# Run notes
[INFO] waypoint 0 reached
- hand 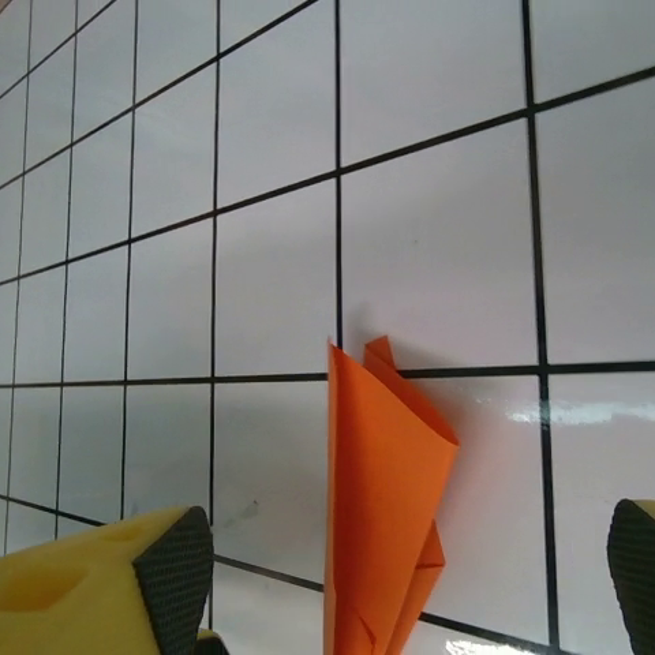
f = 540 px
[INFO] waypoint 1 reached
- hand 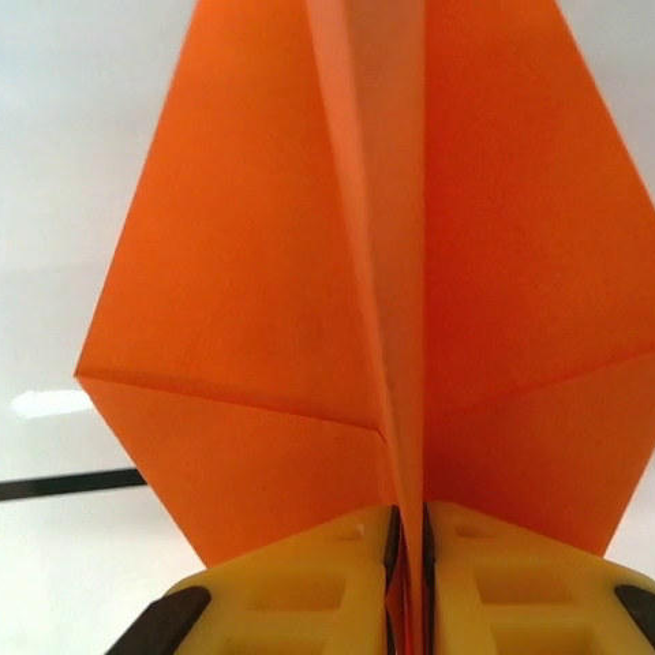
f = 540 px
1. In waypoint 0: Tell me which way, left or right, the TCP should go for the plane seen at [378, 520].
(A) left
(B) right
A
